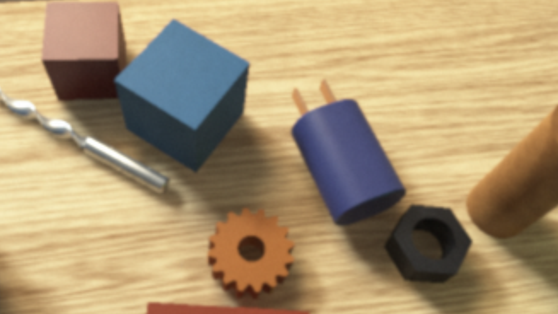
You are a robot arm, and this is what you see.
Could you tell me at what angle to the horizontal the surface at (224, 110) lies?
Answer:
Approx. 89 deg
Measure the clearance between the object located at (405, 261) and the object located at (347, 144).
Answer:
Approx. 0.4 centimeters
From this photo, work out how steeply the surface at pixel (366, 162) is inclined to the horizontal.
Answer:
Approx. 1 deg
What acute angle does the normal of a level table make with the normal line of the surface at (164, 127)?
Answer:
Approx. 90 deg
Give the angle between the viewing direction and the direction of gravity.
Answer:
Approx. 28 deg
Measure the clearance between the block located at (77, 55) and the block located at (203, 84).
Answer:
Approx. 0.9 centimeters
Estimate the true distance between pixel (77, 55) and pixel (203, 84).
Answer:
Approx. 5.1 centimeters
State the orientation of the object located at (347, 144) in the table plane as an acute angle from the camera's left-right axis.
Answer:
Approx. 67 deg
